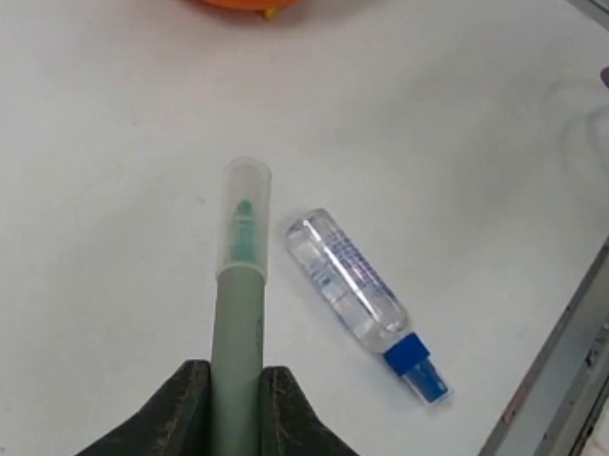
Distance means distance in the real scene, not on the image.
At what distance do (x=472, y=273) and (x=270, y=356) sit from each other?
0.493 feet

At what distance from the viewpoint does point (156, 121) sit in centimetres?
42.7

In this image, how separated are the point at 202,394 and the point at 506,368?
31.9 cm

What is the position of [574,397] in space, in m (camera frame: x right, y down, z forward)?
(0.167, 0.105, 0.412)

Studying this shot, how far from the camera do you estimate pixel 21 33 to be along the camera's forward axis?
0.43m

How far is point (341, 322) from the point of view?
38.7 centimetres

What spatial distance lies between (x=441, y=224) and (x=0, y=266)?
0.27 m

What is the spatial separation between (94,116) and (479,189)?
0.26 m

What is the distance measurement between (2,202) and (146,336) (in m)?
0.11

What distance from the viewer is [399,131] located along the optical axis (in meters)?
0.48

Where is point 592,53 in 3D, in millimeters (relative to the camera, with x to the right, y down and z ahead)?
(243, -146, 595)

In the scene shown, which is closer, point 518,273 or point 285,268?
point 285,268

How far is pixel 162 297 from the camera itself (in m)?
0.36

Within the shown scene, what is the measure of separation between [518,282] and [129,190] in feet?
0.83

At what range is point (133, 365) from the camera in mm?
337

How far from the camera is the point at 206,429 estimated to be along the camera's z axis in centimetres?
11.9

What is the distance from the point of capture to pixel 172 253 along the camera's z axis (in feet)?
1.24

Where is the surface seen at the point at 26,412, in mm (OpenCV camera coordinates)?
(-137, 90, 309)

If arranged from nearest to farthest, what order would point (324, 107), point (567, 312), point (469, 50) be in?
point (567, 312), point (324, 107), point (469, 50)

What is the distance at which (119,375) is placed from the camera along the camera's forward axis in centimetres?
33.2

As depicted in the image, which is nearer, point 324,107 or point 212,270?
point 212,270

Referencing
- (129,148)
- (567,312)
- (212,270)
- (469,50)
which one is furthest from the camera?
(469,50)

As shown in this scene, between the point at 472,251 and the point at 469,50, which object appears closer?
the point at 472,251
